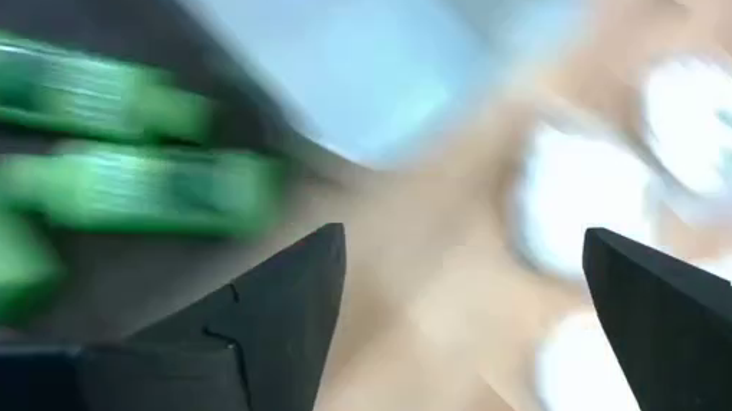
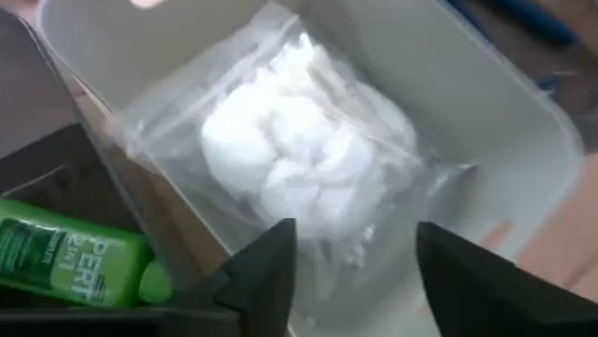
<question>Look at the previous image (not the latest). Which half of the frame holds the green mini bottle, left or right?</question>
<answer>left</answer>
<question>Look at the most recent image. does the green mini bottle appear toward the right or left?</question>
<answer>left</answer>
